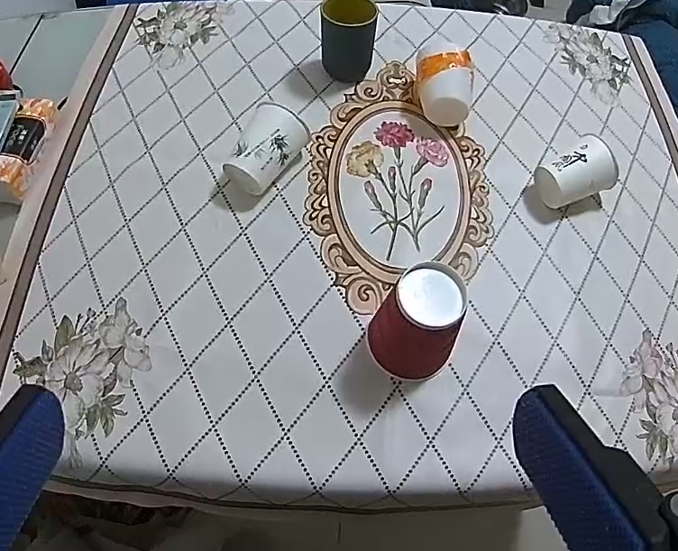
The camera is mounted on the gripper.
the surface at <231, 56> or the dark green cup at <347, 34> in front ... The dark green cup at <347, 34>.
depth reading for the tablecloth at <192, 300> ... 56cm.
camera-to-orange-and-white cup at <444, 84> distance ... 64cm.
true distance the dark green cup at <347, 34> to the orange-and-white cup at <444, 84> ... 13cm.
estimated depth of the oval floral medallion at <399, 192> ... 64cm.
